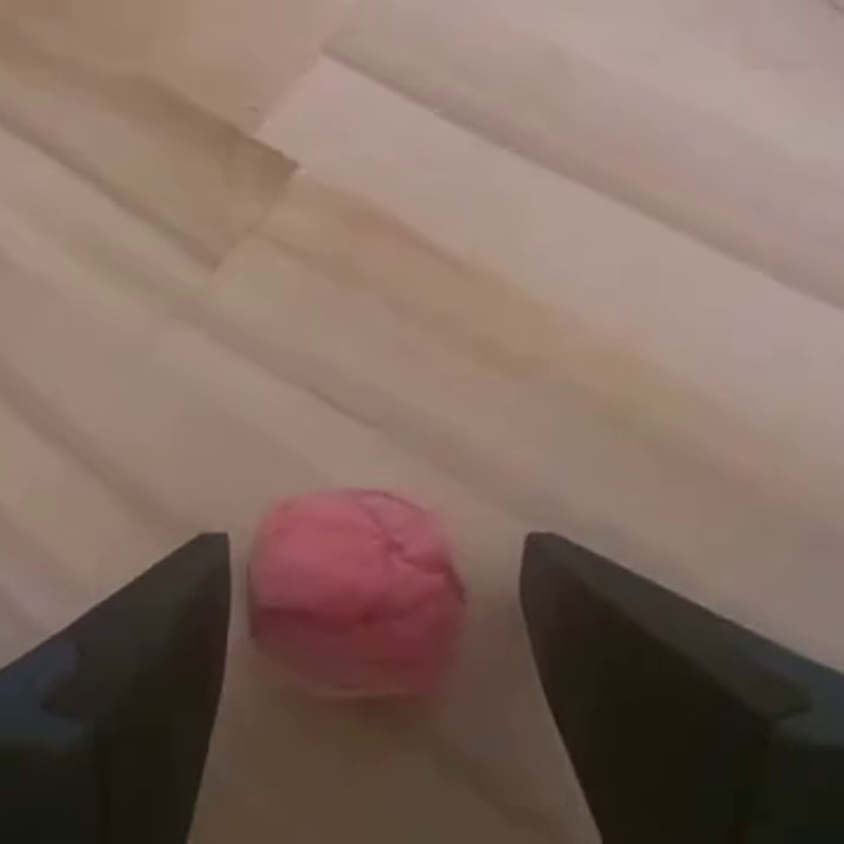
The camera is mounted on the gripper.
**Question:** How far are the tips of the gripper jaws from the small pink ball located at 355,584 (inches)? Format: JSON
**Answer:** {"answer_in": 0.3}

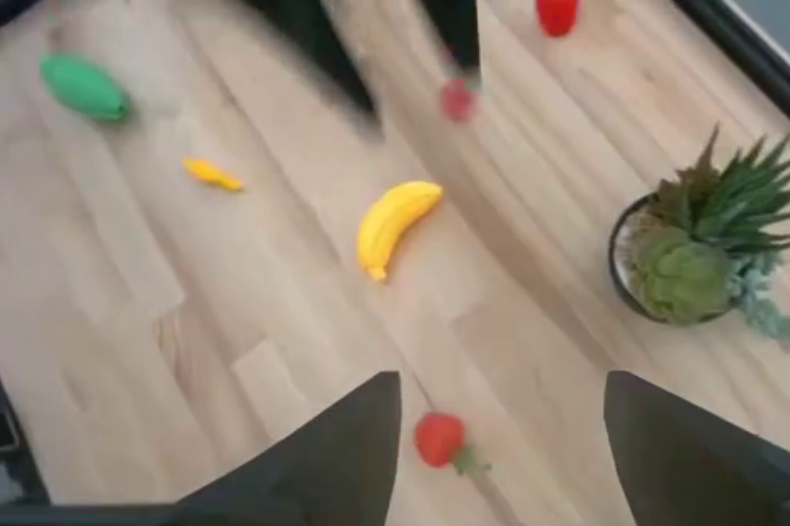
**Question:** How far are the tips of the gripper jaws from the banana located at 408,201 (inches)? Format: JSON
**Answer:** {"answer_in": 14.2}

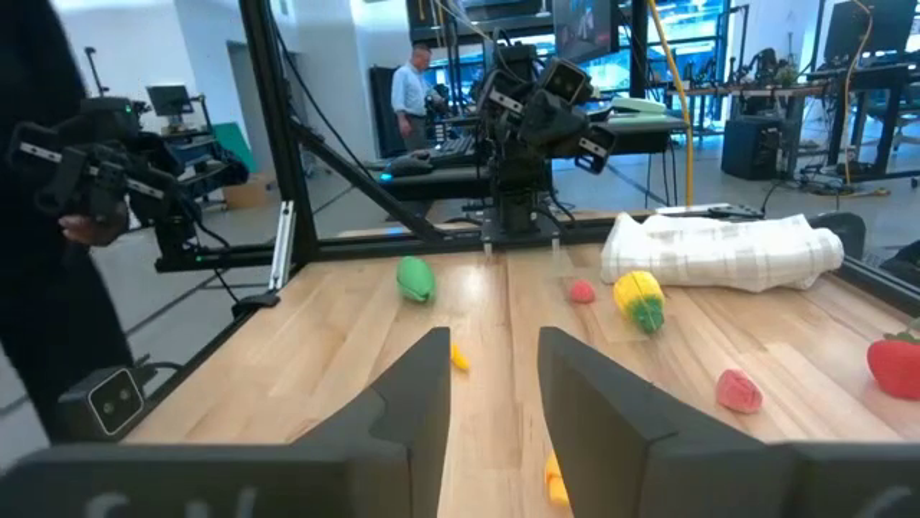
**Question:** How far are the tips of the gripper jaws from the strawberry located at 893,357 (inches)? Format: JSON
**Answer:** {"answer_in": 15.8}

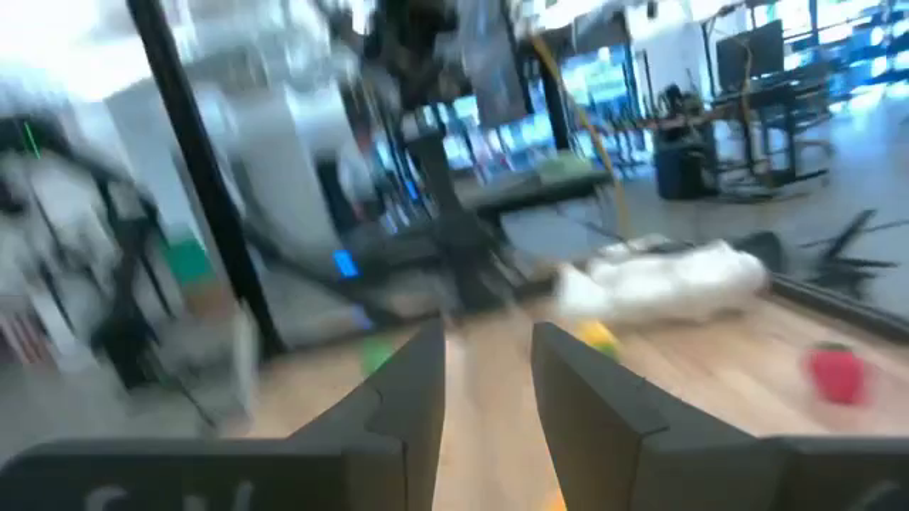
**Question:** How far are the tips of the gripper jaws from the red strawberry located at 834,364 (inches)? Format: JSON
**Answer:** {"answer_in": 15.8}

